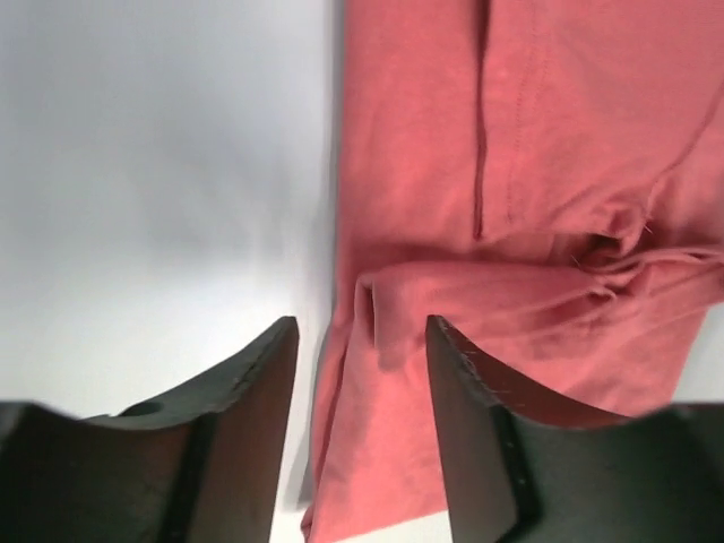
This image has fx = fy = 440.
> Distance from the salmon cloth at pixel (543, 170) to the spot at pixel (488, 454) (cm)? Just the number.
15.1
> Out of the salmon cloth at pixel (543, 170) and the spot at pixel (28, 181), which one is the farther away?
salmon cloth at pixel (543, 170)
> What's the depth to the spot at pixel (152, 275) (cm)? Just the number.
15.3
